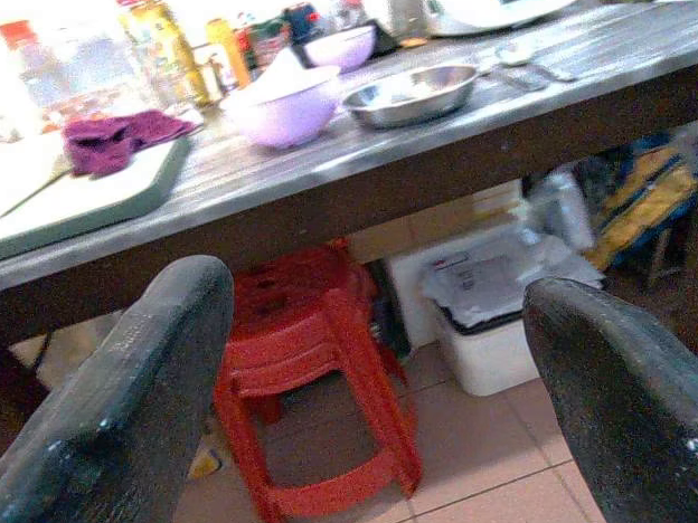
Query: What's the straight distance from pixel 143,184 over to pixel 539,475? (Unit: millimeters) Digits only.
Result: 857
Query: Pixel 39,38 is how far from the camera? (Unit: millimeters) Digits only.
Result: 888
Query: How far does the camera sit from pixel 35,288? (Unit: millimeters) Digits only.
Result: 458
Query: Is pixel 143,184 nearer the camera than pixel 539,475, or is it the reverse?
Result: pixel 143,184
